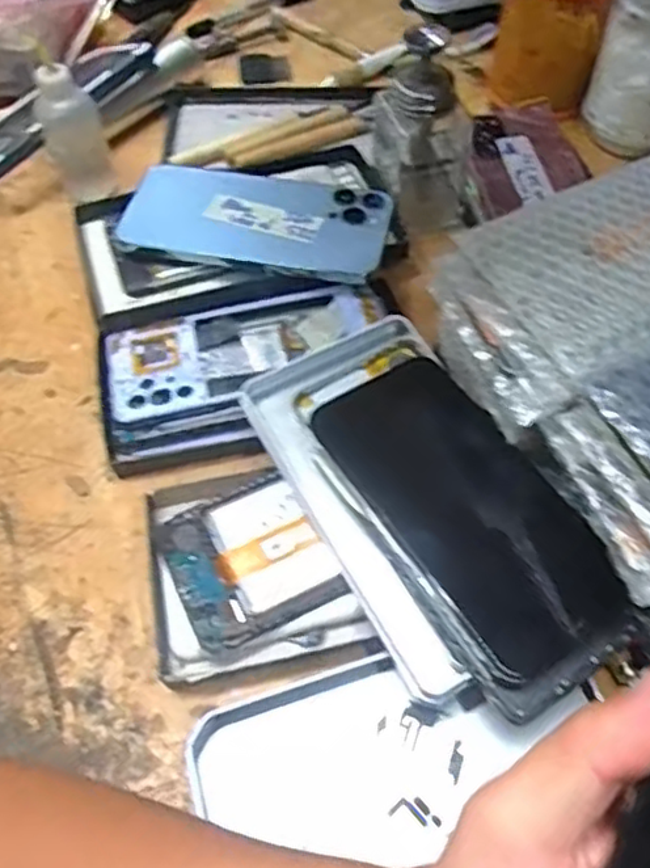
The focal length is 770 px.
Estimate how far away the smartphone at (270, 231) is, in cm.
47.6
